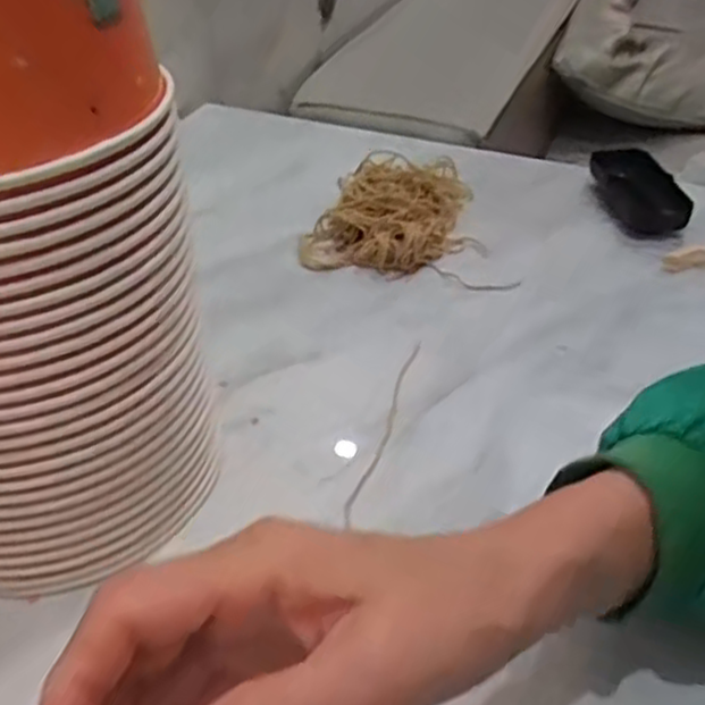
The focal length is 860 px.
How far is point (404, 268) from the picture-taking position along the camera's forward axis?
62.5 cm

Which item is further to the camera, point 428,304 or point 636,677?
point 428,304

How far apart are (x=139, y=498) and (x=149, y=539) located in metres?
0.022

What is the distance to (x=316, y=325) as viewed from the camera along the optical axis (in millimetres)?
574

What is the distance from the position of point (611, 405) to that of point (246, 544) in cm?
32.2

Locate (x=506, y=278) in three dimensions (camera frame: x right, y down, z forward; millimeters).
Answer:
(110, -53, 614)

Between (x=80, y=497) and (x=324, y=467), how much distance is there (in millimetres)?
130

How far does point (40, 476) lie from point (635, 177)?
51.7 cm

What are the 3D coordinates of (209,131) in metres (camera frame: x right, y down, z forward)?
(-0.137, -0.212, 0.820)

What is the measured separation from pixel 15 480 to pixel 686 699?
1.033 ft

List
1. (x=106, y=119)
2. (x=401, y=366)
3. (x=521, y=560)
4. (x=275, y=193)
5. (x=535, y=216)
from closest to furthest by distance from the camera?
(x=521, y=560), (x=106, y=119), (x=401, y=366), (x=535, y=216), (x=275, y=193)

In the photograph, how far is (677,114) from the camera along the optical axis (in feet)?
4.234

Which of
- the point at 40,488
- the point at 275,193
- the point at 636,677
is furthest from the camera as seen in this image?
the point at 275,193

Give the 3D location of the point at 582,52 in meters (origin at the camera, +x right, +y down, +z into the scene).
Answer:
(0.344, -0.447, 1.272)

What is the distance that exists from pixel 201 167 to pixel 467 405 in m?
0.408

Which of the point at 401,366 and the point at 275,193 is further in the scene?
the point at 275,193

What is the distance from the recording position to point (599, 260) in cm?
62.2

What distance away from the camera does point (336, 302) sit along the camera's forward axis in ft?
1.921

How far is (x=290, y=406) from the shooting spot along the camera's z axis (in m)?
0.513

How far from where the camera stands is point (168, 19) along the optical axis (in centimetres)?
84.9

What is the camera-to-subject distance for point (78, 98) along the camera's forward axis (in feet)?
0.989

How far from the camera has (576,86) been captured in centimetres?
131.7

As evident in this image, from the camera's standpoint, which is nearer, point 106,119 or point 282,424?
point 106,119
